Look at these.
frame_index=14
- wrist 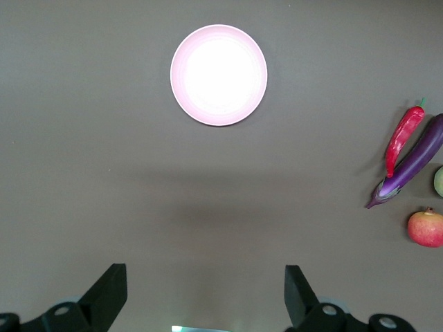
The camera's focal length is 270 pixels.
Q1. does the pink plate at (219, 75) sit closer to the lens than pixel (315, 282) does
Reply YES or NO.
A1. YES

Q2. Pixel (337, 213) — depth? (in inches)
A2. Close to 24.5 inches.

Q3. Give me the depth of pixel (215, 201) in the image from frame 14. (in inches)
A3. Close to 24.4 inches.

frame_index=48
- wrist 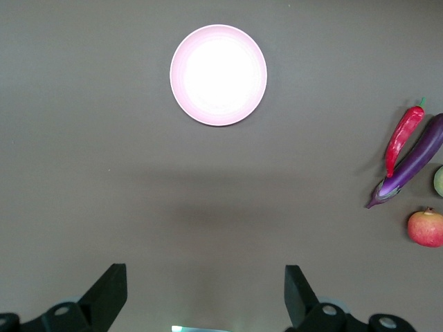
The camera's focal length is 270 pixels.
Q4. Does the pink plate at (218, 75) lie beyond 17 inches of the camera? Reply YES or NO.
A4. YES

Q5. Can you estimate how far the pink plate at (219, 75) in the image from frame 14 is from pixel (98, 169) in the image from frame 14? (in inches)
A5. ~13.6 inches

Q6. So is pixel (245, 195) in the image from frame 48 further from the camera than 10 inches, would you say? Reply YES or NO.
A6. YES

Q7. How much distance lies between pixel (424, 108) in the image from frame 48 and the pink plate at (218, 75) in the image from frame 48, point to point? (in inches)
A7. Approximately 17.7 inches.

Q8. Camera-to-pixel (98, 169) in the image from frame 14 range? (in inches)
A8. Looks like 24.0 inches.

